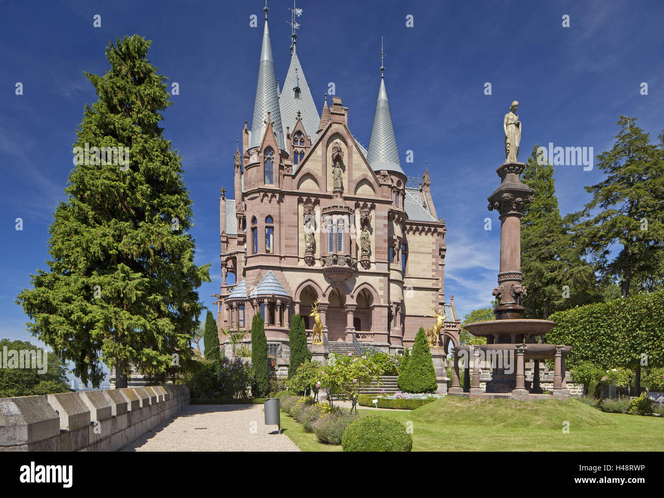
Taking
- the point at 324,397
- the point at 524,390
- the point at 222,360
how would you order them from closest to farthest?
1. the point at 524,390
2. the point at 324,397
3. the point at 222,360

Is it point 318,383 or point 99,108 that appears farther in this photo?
point 99,108

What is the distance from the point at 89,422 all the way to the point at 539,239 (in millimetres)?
38300

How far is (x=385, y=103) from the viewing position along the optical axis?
4975cm

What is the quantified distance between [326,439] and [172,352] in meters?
9.78

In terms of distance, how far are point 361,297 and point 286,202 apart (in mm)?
11551

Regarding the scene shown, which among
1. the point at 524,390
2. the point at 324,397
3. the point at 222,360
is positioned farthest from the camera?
the point at 222,360

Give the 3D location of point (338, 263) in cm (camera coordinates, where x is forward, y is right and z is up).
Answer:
(4003, 59, -130)

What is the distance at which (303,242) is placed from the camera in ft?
135

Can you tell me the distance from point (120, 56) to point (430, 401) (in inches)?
855

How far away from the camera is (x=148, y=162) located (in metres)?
18.9

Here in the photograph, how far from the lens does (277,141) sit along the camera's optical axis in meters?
44.4

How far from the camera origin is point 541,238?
39457 mm

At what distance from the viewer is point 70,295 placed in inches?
661

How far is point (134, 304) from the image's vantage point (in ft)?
58.0

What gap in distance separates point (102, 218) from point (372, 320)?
91.5 ft

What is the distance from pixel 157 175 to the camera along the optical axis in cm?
1963

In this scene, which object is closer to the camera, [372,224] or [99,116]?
[99,116]

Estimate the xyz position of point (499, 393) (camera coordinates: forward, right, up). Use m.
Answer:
(16.82, 6.16, -5.29)

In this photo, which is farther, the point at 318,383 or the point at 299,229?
the point at 299,229

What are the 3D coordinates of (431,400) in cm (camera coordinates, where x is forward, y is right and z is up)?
(2306, 501, -764)

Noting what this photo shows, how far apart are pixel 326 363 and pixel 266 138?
21.2m
